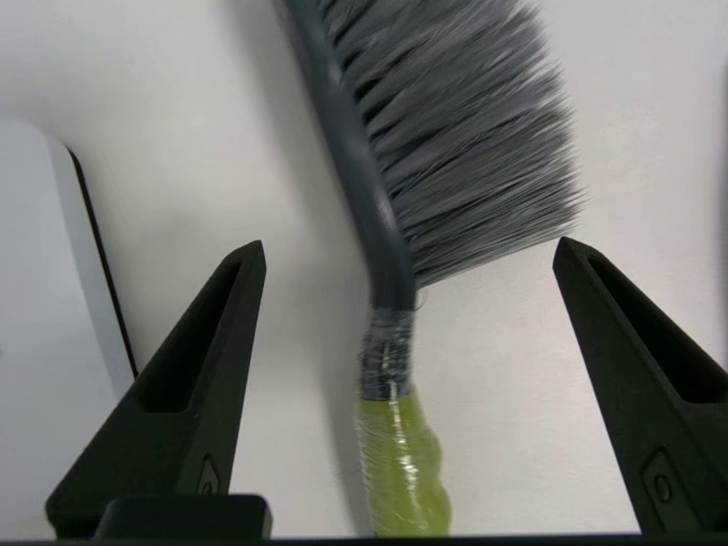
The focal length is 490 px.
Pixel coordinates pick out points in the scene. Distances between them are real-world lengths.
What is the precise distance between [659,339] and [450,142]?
0.351 ft

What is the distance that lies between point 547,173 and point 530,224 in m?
0.02

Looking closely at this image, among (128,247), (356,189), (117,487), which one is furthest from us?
(128,247)

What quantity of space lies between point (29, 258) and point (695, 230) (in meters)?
0.26

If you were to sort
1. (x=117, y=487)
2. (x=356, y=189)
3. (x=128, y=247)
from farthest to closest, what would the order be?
1. (x=128, y=247)
2. (x=356, y=189)
3. (x=117, y=487)

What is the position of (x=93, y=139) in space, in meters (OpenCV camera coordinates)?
(-0.108, -0.054, 0.199)

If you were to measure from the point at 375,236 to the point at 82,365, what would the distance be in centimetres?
11.1

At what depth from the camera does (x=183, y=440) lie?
0.07m

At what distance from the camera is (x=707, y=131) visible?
203mm

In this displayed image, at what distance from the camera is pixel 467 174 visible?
0.18 metres

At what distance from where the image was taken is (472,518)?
0.20m

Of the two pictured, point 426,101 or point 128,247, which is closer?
point 426,101

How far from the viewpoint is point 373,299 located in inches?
6.87

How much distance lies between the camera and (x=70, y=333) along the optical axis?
0.17 m

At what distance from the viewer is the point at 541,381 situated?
0.20 m

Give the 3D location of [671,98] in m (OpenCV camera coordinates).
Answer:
(0.131, -0.074, 0.203)

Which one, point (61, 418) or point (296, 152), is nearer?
point (61, 418)

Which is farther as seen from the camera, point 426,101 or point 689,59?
point 689,59

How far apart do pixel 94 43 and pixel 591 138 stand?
0.681 feet

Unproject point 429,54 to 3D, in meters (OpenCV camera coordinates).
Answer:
(0.023, -0.077, 0.172)

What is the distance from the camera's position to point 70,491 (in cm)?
6.3

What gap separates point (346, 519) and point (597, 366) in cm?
13.8

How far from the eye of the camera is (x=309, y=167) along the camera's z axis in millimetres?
201
